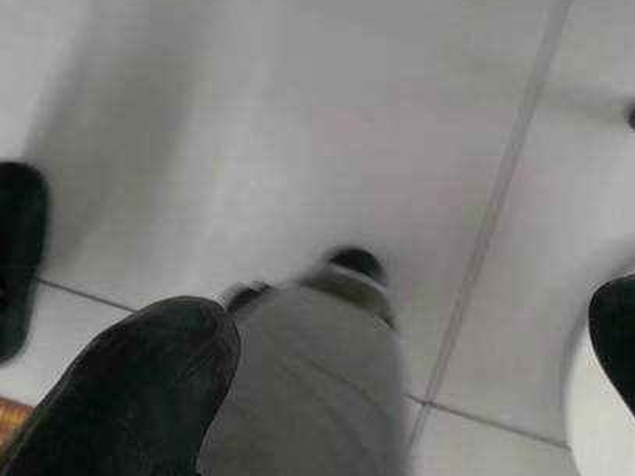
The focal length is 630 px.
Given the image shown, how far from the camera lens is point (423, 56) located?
58.2 centimetres

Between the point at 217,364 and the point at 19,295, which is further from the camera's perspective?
the point at 19,295

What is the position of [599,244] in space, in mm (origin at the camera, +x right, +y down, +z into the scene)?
(272, 5, 589)

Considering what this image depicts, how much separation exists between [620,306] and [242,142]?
0.514 metres

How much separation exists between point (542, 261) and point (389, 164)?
17.4 centimetres

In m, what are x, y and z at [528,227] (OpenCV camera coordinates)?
(0.201, -0.011, 0.590)

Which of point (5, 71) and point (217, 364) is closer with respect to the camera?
point (217, 364)

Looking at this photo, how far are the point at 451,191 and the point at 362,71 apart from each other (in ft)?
0.455

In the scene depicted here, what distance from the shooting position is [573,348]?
598 millimetres

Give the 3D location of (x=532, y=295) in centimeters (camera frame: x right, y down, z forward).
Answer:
(20.7, 5.5, 59.3)

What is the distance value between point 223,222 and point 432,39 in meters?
0.257

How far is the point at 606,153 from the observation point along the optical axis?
1.918 ft

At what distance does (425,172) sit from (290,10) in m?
0.193

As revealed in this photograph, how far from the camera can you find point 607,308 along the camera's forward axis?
0.319 feet

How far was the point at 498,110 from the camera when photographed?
1.916 ft

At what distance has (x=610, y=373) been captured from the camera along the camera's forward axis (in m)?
0.097

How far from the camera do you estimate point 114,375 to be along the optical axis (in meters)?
0.075

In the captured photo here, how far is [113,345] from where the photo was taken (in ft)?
0.272

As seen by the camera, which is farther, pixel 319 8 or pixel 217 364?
pixel 319 8

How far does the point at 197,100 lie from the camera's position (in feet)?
1.918

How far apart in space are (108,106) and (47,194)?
95 millimetres
